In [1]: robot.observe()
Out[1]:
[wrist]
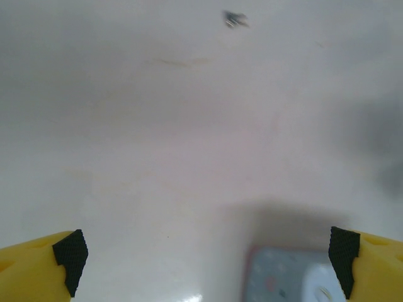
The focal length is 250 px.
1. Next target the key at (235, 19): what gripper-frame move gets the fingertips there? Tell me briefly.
0.03 m to the right, 0.08 m up and 0.25 m forward to reach the key at (235, 19).
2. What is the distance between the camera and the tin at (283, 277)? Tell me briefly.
Approximately 0.21 m.
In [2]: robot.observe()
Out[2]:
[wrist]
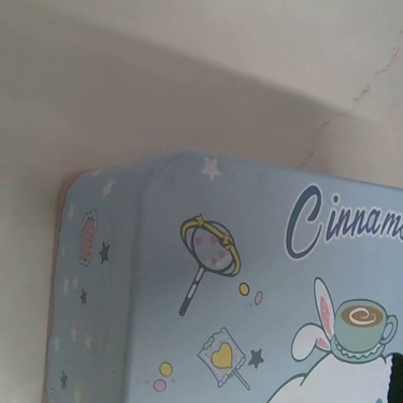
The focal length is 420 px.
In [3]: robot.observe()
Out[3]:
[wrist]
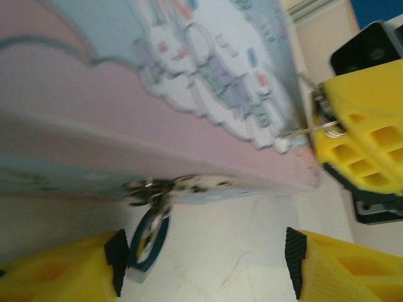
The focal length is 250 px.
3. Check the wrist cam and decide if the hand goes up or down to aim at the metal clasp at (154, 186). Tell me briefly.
Go up to aim at the metal clasp at (154, 186).
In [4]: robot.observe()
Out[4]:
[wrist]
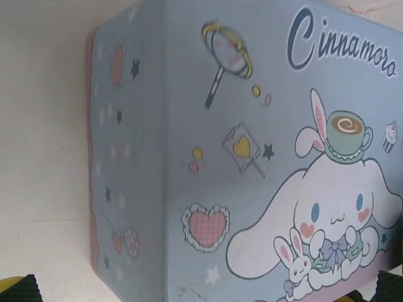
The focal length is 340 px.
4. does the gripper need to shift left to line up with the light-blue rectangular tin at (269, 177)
no
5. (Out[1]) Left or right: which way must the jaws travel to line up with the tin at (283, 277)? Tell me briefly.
Right for the tin at (283, 277).
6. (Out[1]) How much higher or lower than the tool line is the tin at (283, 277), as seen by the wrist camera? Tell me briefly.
A correction of 0.12 m down.
